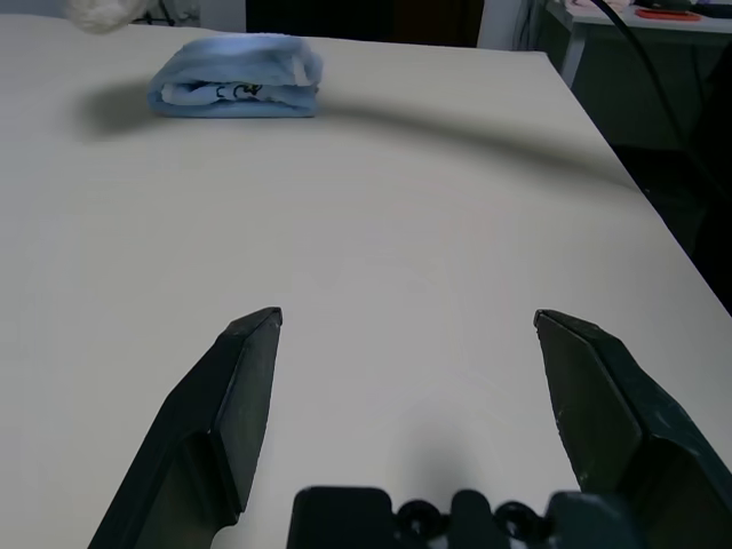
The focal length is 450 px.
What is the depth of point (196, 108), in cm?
41.7
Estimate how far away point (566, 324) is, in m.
0.107
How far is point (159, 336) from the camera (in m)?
0.212
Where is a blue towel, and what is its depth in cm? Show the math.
Position in the image: (230, 74)
Edges: (154, 76), (320, 76)
Size in the image = 320 - 154 = 166 px
Real size ≈ 15.0 cm
Depth = focal length × real size / size in the image = 450 × 15.0 / 166 = 40.7 cm
